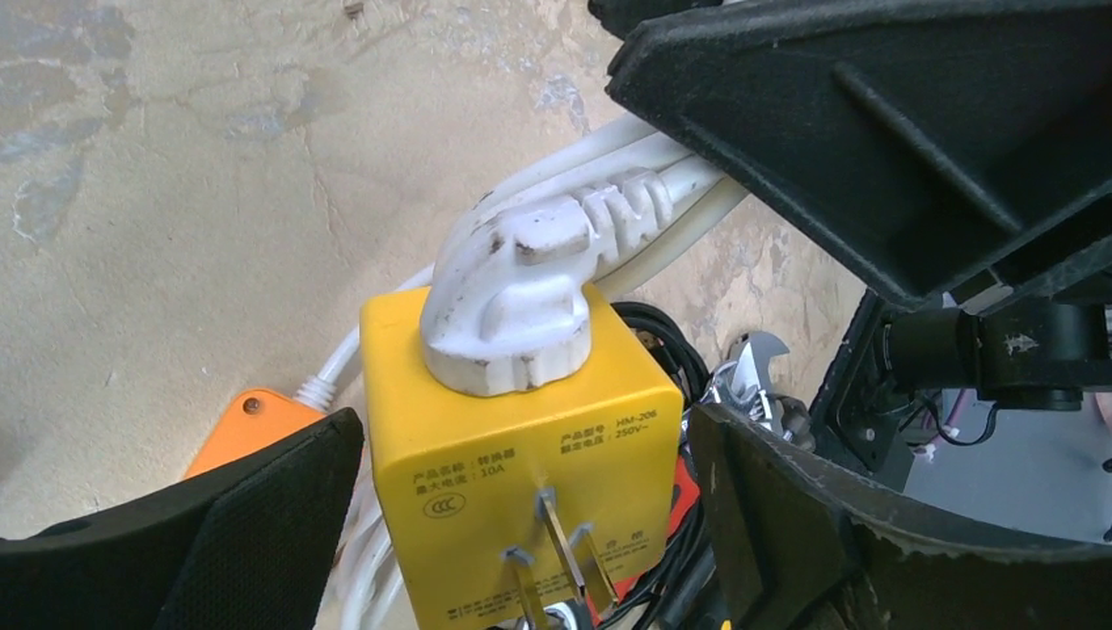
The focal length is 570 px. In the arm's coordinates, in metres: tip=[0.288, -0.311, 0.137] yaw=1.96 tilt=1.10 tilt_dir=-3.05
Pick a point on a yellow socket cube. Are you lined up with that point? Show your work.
Yellow socket cube: pixel (525, 435)
Spot straight below the gripper: (534, 412)
Error right in the image ≈ -0.023 m
Error up in the image ≈ -0.005 m
Image right, in the arm's axes = (cos(yaw), sin(yaw)) = (cos(1.96), sin(1.96)) = (-0.379, 0.925)
Image up, in the arm's axes = (-sin(yaw), cos(yaw)) = (-0.925, -0.379)
Move = error right × image right + error up × image up = -0.023 × (-0.379, 0.925) + (-0.005) × (-0.925, -0.379) = (0.013, -0.019) m
Goal = tip + move = (0.288, -0.311) + (0.013, -0.019) = (0.301, -0.330) m
Length of the move = √(0.013² + (-0.019)²) = 0.023 m
Lined up (within 0.02 m)? 0.023 ≥ 0.02, so no
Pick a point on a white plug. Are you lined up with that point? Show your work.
White plug: pixel (512, 302)
Spot straight below the gripper: (534, 412)
Error right in the image ≈ -0.026 m
Error up in the image ≈ 0.019 m
Image right, in the arm's axes = (cos(yaw), sin(yaw)) = (cos(1.96), sin(1.96)) = (-0.379, 0.925)
Image up, in the arm's axes = (-sin(yaw), cos(yaw)) = (-0.925, -0.379)
Move = error right × image right + error up × image up = -0.026 × (-0.379, 0.925) + 0.019 × (-0.925, -0.379) = (-0.008, -0.031) m
Goal = tip + move = (0.288, -0.311) + (-0.008, -0.031) = (0.280, -0.342) m
Length of the move = √((-0.008)² + (-0.031)²) = 0.032 m
Lined up (within 0.02 m)? 0.032 ≥ 0.02, so no
